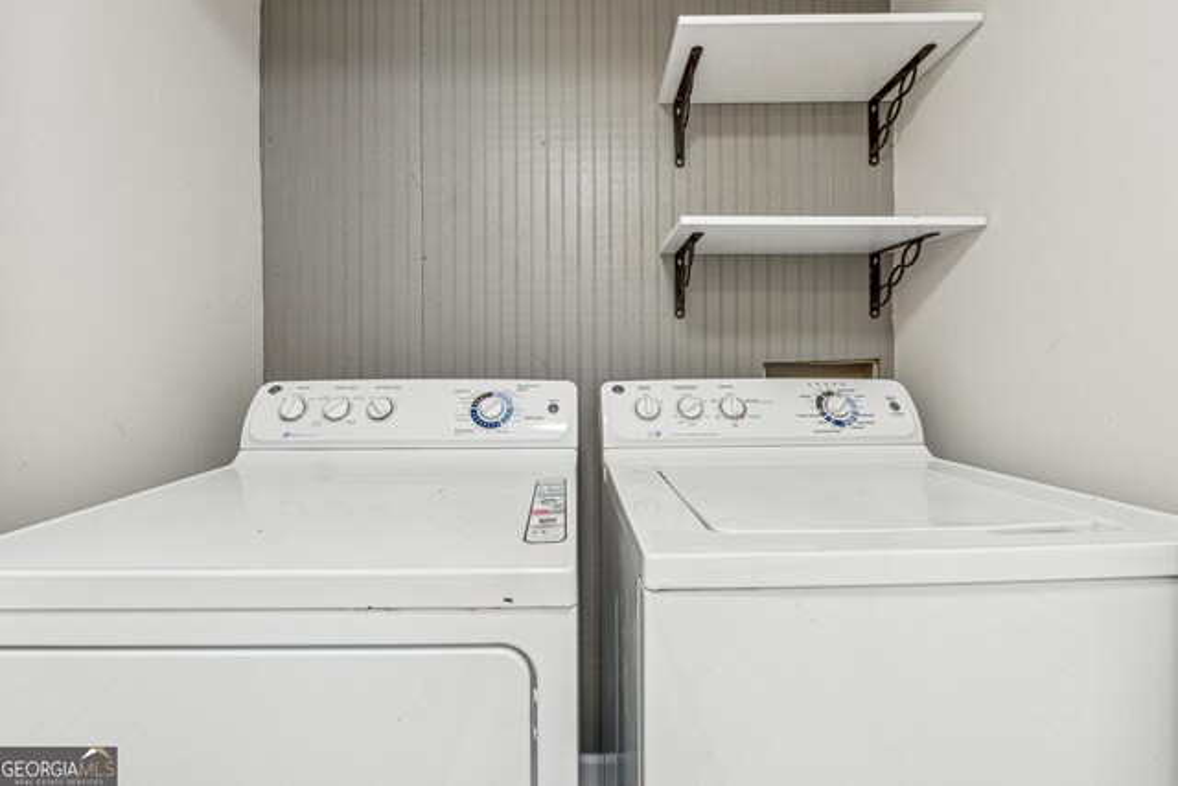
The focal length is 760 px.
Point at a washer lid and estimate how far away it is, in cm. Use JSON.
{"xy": [858, 499], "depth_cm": 100.9}
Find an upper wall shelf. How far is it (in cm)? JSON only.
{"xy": [807, 61], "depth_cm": 142.5}
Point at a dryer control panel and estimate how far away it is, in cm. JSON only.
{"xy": [411, 413], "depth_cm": 136.6}
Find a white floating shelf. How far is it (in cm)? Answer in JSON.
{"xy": [808, 234], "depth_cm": 140.1}
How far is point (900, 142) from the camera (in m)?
1.565
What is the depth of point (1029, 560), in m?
0.778
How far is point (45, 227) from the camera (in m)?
1.041
